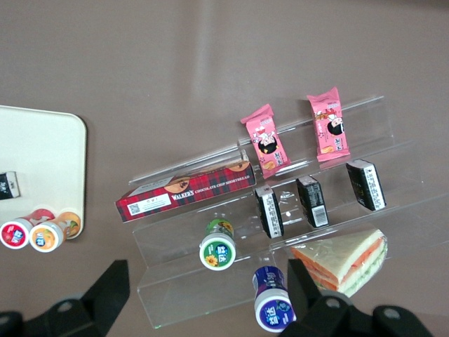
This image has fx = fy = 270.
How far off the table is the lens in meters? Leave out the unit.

0.550

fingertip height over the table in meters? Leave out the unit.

0.406

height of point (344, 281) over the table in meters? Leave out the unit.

0.251

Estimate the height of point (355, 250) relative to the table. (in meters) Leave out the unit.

0.213

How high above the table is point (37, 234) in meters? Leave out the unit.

0.085

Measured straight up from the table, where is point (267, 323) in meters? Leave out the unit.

0.233

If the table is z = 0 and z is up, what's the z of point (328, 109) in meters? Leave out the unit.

0.068

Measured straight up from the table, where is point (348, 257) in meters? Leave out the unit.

0.226

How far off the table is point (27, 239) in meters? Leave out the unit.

0.083

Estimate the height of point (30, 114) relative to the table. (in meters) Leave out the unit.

0.000

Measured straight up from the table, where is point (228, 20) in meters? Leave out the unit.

0.000

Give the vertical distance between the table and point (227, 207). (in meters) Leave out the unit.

0.030

